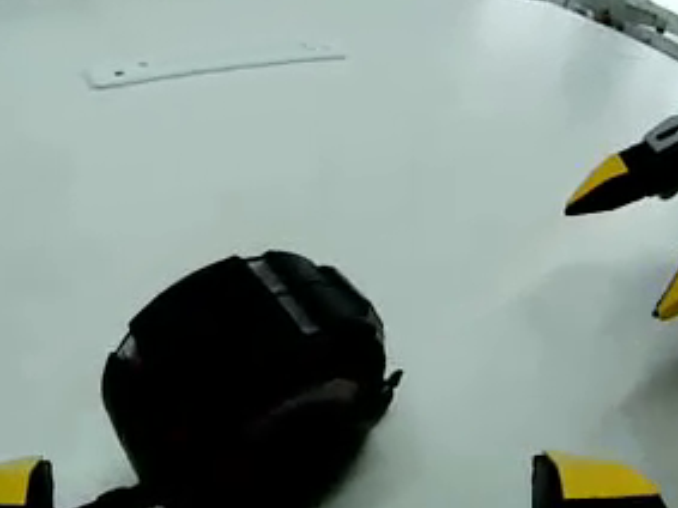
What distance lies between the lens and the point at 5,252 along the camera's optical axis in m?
0.233

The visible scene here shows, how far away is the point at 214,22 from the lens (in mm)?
615

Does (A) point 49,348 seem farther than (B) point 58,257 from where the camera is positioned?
No

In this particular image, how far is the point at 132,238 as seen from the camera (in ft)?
0.853

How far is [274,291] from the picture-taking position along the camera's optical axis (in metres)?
0.132

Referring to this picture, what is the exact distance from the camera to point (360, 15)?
0.751m

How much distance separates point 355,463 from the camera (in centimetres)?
18.3

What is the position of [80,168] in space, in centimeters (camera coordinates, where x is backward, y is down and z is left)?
(-30.4, -5.5, 17.2)

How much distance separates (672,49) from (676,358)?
2.916 m

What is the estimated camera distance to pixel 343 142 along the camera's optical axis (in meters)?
0.383

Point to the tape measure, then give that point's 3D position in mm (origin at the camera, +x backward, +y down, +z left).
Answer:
(247, 394), at (-118, 34, 22)

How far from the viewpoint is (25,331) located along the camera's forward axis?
0.649ft

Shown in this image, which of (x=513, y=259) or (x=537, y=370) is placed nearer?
(x=537, y=370)

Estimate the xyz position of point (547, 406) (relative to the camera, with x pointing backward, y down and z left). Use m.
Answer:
(-0.214, 0.071, -0.096)

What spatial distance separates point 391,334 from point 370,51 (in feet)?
1.495

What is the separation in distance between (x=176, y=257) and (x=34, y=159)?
15.2 cm

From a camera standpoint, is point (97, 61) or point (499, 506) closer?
point (499, 506)

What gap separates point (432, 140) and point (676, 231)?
231 millimetres
